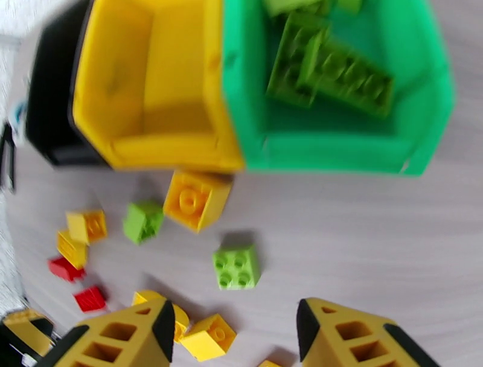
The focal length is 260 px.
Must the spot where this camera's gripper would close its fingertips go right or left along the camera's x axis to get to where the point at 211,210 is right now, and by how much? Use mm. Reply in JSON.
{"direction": "left", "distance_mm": 22}

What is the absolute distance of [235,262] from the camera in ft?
0.620

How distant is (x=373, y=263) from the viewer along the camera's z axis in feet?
0.580

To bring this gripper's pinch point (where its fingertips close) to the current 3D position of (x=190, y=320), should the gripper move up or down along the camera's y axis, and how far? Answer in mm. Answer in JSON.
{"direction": "down", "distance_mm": 95}

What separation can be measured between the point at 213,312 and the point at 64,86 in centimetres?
30.6

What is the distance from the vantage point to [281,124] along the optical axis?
18.0cm

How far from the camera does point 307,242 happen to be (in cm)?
19.3

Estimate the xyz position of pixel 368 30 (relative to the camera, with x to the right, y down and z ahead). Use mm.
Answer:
(103, -124, 153)

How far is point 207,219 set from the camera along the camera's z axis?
0.184 m

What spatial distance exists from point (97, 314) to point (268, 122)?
35.2cm

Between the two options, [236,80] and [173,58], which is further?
[173,58]

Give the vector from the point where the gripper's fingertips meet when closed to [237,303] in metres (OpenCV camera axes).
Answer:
(-0.005, 0.061, 0.129)

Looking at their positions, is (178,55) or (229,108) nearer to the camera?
(229,108)

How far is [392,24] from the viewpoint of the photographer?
12.6 centimetres

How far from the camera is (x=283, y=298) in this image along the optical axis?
0.670 ft

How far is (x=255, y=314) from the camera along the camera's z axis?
214 mm

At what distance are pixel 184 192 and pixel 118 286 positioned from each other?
189mm

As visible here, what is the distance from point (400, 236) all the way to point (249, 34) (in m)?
0.179

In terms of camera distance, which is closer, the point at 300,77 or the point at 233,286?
the point at 300,77

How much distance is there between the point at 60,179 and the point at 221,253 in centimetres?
26.4

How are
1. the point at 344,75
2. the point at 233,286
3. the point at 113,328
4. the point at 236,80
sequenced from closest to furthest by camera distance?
the point at 113,328 → the point at 236,80 → the point at 344,75 → the point at 233,286

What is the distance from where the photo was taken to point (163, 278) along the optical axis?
24.3 centimetres

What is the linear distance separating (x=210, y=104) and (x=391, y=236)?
6.42 inches

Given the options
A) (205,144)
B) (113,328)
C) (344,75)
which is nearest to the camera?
(113,328)

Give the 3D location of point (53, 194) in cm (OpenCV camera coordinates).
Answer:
(-27.9, 1.4, 30.1)

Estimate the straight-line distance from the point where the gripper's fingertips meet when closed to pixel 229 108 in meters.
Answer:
0.094

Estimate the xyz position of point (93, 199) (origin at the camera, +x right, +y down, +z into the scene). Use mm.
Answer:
(-175, 18, 266)
